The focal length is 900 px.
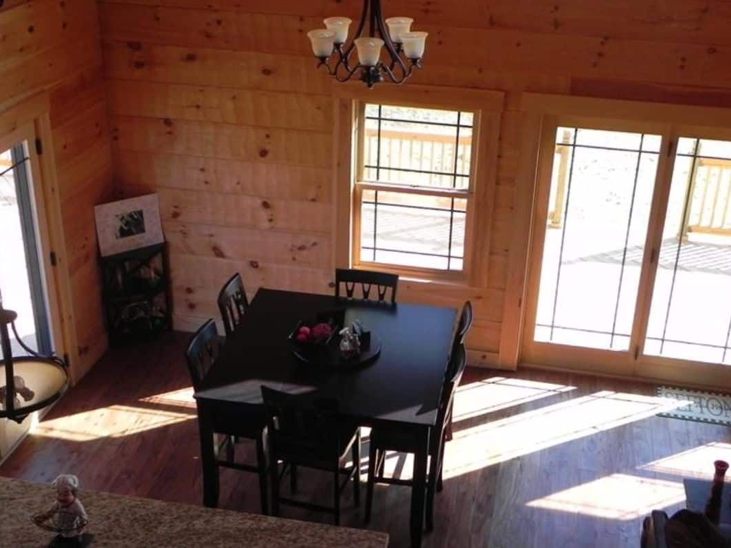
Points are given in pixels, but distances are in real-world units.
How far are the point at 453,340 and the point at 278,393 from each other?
4.27 feet

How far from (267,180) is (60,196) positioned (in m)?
1.41

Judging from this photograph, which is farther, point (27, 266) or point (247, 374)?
point (27, 266)

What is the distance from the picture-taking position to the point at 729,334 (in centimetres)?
630

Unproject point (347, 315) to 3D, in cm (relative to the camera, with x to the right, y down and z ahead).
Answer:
(-11, 25, 549)

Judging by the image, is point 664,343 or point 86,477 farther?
point 664,343

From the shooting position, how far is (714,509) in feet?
14.8

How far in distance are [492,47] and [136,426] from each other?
3358 millimetres

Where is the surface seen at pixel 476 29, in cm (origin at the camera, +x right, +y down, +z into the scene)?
(70, -155, 570)

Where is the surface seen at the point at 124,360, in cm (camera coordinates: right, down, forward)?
(-178, 63, 665)

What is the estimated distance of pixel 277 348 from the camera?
5.09 m

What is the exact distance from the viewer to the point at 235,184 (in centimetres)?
649

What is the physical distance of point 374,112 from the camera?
6172mm

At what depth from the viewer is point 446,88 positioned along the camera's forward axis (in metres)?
5.86

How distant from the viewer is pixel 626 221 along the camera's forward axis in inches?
242

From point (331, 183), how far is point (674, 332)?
2652mm

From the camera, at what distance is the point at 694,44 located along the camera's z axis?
5.47m

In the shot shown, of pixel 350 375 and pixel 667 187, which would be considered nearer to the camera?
pixel 350 375

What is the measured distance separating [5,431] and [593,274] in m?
4.02

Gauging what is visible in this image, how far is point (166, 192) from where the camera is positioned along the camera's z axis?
661cm

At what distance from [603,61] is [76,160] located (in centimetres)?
349
